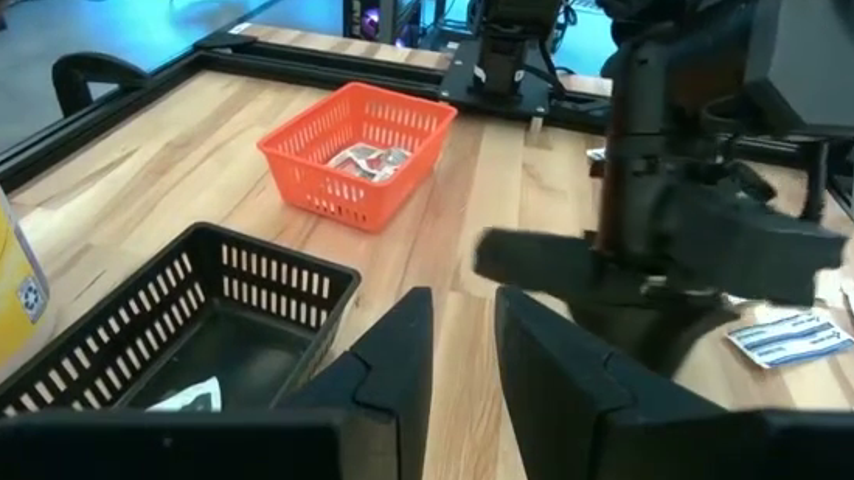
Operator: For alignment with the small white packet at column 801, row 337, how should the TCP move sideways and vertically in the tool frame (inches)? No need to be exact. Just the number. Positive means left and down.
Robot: (-10, +6)
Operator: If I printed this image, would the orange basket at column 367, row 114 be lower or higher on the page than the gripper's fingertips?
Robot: higher
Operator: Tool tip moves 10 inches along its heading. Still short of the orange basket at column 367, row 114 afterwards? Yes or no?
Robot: yes
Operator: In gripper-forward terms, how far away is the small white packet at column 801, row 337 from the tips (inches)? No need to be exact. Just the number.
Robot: 8
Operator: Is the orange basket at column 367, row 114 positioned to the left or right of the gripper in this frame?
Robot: left
